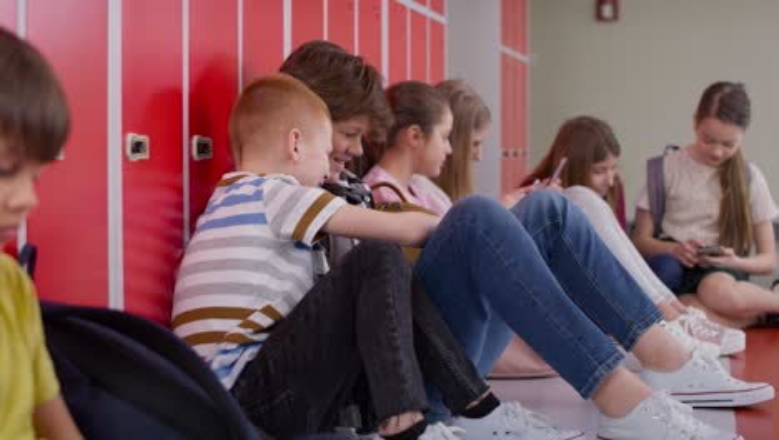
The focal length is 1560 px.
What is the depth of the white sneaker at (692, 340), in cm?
279.1
